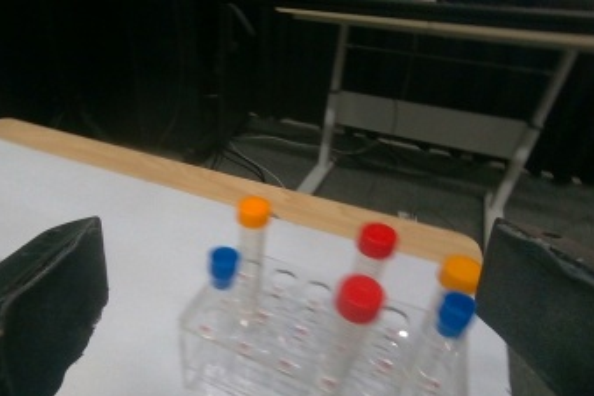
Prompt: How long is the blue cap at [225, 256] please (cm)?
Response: 2.2 cm.

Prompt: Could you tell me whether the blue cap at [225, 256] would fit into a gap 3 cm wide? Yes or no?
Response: Yes.

